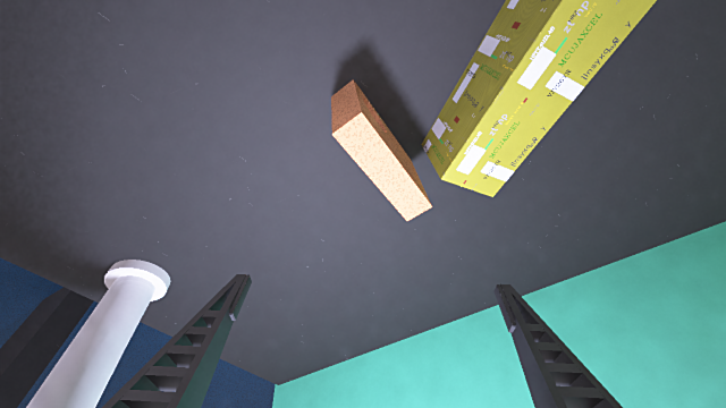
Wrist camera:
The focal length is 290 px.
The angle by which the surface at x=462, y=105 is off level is 90°.
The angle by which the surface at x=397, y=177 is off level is 0°.
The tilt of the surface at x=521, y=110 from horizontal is 0°.
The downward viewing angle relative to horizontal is 52°.
